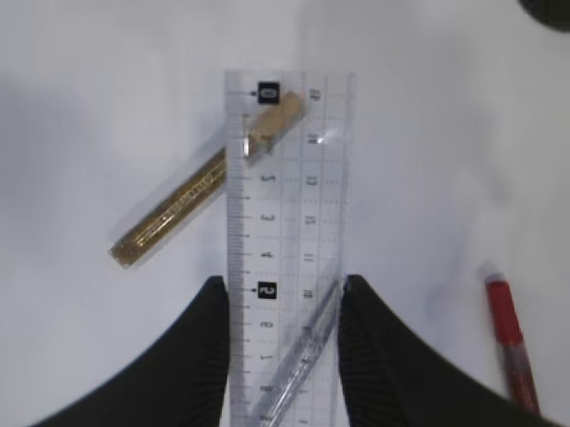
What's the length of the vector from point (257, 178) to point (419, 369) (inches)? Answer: 2.2
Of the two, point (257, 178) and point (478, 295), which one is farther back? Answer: point (478, 295)
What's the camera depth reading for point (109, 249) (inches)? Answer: 9.7
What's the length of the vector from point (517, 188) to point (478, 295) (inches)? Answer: 2.6
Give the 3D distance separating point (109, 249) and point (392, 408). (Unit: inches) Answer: 8.3
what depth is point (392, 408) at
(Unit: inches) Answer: 2.7
